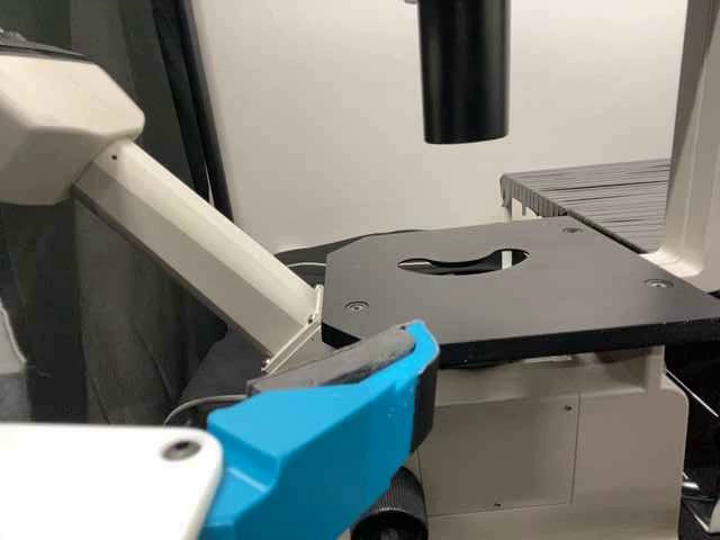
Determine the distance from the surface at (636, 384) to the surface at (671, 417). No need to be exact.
26 millimetres
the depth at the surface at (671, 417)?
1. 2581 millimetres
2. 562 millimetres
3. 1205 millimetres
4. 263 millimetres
4
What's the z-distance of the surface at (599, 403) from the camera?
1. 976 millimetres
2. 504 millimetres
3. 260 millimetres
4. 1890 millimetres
3
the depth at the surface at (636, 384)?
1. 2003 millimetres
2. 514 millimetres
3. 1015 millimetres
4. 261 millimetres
4
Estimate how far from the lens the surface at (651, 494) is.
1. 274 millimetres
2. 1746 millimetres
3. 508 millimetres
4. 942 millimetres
1
